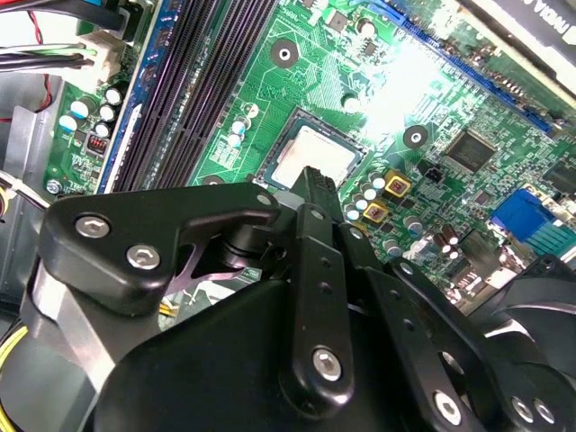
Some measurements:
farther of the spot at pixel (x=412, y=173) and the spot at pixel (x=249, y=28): the spot at pixel (x=412, y=173)
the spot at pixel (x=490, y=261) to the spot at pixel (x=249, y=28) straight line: 17 centimetres
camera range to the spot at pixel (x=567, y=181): 18 centimetres
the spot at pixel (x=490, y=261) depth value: 19 centimetres
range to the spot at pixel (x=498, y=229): 20 centimetres
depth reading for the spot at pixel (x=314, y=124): 17 centimetres
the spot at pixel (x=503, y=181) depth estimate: 19 centimetres
